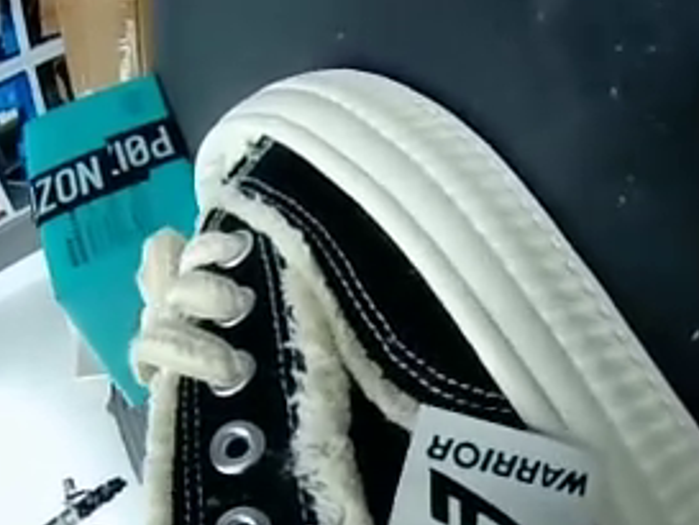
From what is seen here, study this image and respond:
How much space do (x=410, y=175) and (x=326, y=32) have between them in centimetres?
9.9

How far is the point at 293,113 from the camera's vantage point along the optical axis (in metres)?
0.137

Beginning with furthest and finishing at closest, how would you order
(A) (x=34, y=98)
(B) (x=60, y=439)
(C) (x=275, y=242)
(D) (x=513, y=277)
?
(B) (x=60, y=439)
(A) (x=34, y=98)
(C) (x=275, y=242)
(D) (x=513, y=277)

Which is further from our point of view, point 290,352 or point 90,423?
point 90,423

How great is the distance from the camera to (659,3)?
0.077 m

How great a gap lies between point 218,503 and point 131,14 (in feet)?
2.905

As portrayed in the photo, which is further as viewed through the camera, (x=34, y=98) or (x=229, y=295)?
(x=34, y=98)

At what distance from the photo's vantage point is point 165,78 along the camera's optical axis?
19.82 inches

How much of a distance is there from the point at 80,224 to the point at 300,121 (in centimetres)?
36.7

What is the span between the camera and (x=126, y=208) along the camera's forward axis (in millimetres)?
444

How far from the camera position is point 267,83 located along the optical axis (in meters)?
0.257

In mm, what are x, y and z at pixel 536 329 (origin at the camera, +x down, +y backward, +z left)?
(12, -101, -37)

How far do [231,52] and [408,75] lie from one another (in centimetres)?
18.0

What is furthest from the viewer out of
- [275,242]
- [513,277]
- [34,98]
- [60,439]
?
[60,439]

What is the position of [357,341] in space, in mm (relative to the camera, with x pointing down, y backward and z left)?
(17, -113, -2)

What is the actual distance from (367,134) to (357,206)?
1.8cm

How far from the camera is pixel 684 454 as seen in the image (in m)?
0.083

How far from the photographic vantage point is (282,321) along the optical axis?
11.8 centimetres

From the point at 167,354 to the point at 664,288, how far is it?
0.347 feet

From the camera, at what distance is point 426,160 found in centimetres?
12.3

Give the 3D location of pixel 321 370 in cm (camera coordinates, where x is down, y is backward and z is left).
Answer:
(2.2, -10.9, 0.6)

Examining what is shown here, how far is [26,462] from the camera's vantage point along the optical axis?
7.711 ft

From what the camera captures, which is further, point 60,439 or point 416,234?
point 60,439
